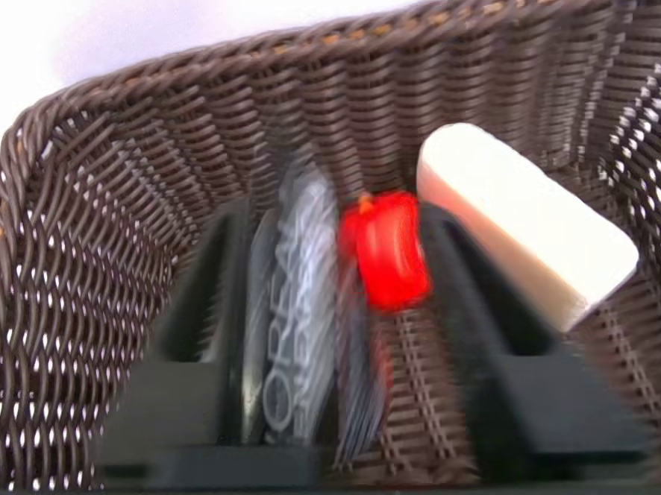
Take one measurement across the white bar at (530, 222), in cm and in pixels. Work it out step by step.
Physical size: about 8.7 cm
Edge pixels: (436, 130), (606, 297)
Size in the image = sqrt((606 - 436)^2 + (297 - 130)^2) = 238 px
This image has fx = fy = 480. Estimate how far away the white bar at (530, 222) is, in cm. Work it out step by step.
Depth = focal length * physical size / size in the image = 480 * 8.7 / 238 = 17.5 cm
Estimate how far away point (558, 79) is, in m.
0.207
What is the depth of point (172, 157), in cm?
21.7
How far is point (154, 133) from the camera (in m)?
0.205
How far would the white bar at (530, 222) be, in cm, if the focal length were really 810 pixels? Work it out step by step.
Depth = focal length * physical size / size in the image = 810 * 8.7 / 238 = 29.6 cm
